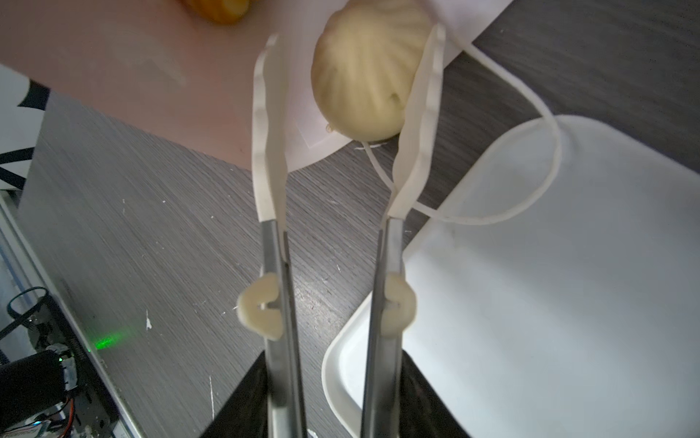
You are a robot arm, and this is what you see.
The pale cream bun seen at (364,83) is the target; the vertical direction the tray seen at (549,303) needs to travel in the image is up.
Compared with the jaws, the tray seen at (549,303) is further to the right in the image.
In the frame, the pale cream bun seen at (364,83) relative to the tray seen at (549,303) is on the left.
